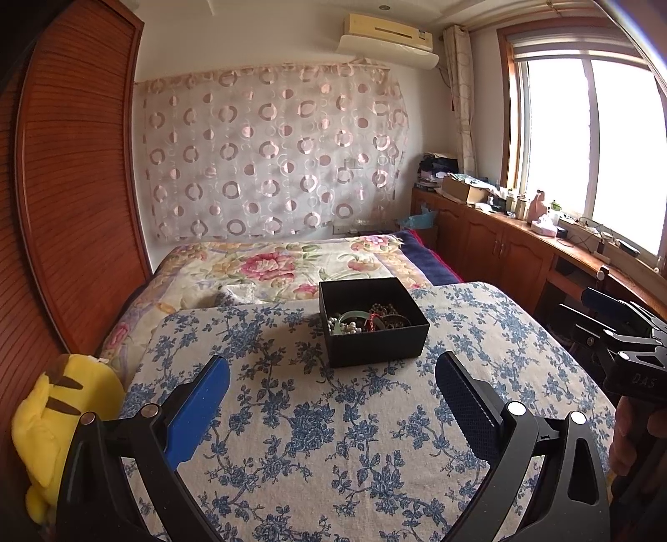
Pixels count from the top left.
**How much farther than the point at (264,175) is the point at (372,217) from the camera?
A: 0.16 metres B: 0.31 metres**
B

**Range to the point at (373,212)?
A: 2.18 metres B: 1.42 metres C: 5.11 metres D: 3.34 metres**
A

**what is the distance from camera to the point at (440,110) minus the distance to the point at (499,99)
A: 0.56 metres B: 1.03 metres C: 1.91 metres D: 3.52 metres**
A

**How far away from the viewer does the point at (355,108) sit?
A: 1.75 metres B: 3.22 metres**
A

